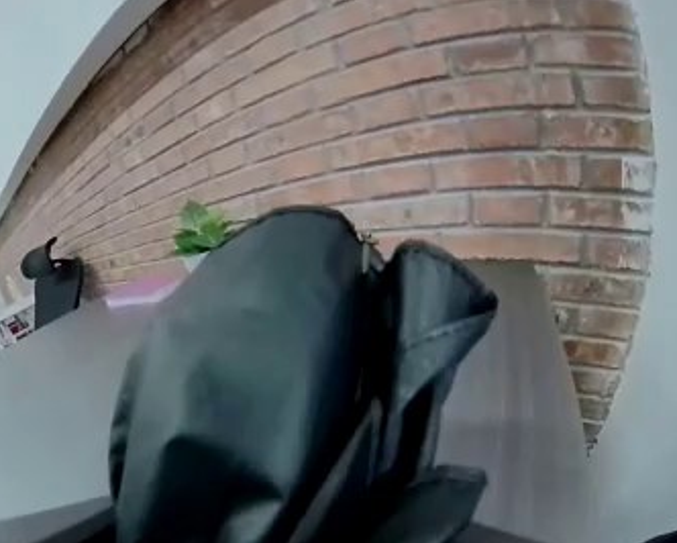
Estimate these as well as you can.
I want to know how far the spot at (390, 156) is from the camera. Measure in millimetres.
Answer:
548
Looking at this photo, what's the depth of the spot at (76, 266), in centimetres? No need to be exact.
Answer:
102
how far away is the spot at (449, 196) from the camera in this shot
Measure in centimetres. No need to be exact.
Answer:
53
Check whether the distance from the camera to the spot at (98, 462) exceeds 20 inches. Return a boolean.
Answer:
False
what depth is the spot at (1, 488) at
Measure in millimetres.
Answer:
127
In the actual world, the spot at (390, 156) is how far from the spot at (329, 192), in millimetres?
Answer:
133
